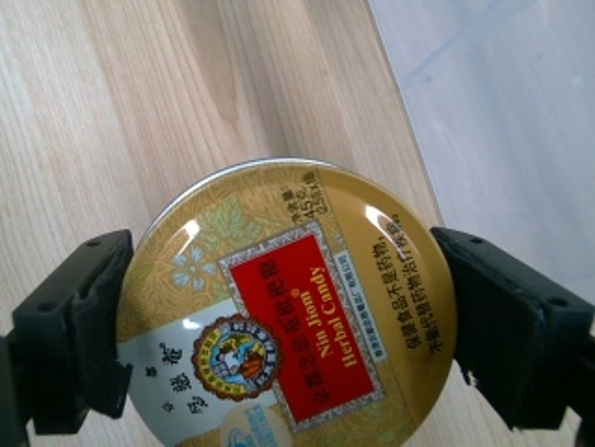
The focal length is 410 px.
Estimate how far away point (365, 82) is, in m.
0.151
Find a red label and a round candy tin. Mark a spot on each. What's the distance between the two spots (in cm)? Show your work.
Red label: pixel (285, 284), depth ≈ 7.1 cm
Round candy tin: pixel (287, 321), depth ≈ 7.2 cm
Difference across the image ≈ 0.7 cm
Depth difference = 7.2 - 7.1 = 0.1 cm
Distance = √(difference across the image² + depth difference²) = √(0.7² + 0.1²) = 0.7 cm
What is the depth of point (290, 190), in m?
0.069
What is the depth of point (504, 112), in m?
0.153
